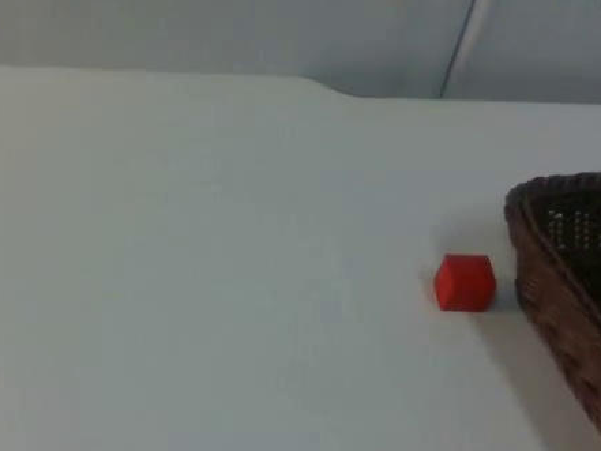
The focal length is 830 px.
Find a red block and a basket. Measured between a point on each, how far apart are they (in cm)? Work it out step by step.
Red block: at (464, 278), depth ≈ 55.2 cm
Basket: at (575, 226), depth ≈ 57.4 cm
Offset in the image plane ≈ 9.0 cm
Depth offset = 57.4 − 55.2 = 2.2 cm
Straight-line distance = √(offset in the image plane² + depth offset²) = √(9.0² + 2.2²) = 9.3 cm
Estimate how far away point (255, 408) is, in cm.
50.0
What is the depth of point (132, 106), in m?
0.685
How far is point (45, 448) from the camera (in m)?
0.469
